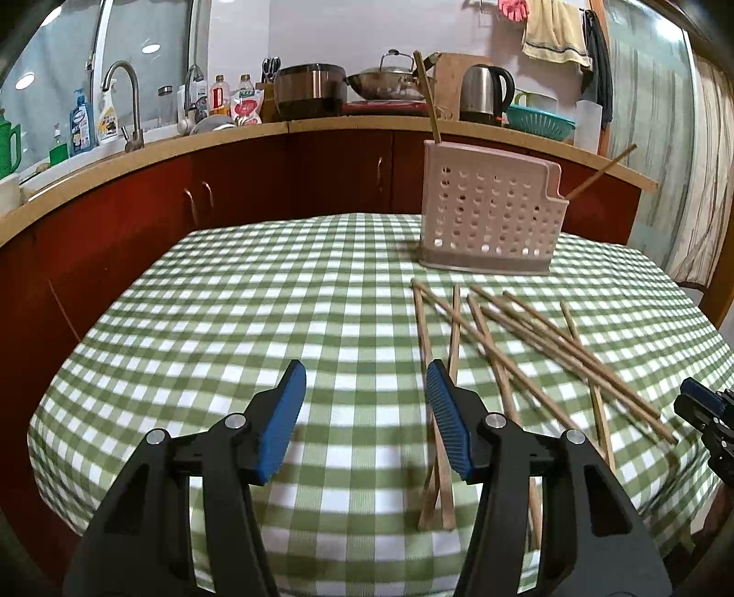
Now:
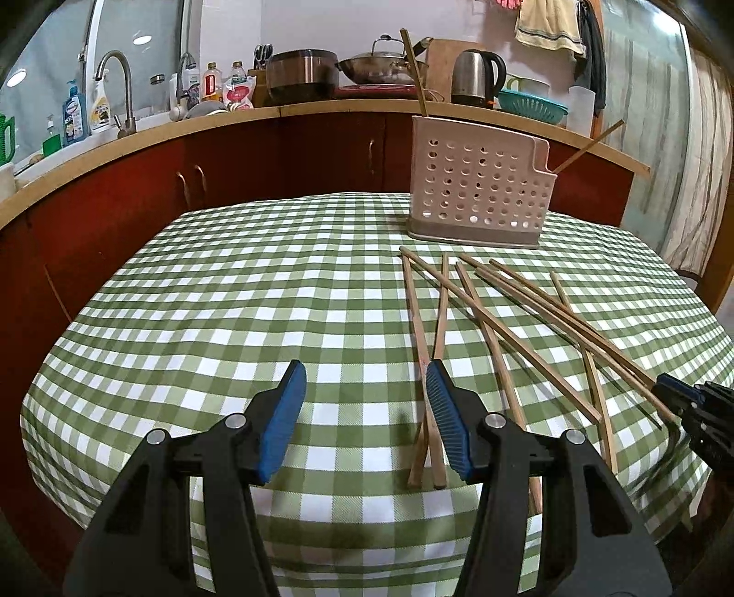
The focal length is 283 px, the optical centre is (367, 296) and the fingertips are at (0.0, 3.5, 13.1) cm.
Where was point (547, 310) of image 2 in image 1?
[555, 345]
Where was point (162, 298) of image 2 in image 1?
[171, 326]
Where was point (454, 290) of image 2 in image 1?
[466, 325]
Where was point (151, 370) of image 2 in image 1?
[163, 404]
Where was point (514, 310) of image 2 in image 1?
[525, 345]
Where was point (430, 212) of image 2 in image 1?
[441, 241]
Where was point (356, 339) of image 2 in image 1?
[368, 380]
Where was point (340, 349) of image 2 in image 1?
[352, 391]
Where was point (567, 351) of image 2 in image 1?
[575, 387]
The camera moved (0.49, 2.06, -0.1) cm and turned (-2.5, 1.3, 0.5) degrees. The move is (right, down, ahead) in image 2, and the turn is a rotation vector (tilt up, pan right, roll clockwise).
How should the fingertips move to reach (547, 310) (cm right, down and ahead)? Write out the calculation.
Match in image 1: (555, 345)
Lens distortion: too large to triangulate
Estimated depth ≈ 21.7 cm
Right of the camera ≈ 16.1 cm
Down from the camera ≈ 1.3 cm
From the fingertips = (right, down, depth) - fingertips = (16.1, 1.3, 21.7) - (0.0, 3.5, 13.1) = (16.1, -2.2, 8.6) cm
Between the fingers? no
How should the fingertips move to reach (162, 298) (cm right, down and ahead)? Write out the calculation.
Match in image 1: (171, 326)
Lens distortion: too large to triangulate
Estimated depth ≈ 23.7 cm
Right of the camera ≈ -21.2 cm
Down from the camera ≈ 0.2 cm
From the fingertips = (right, down, depth) - fingertips = (-21.2, 0.2, 23.7) - (0.0, 3.5, 13.1) = (-21.2, -3.3, 10.6) cm
Between the fingers? no
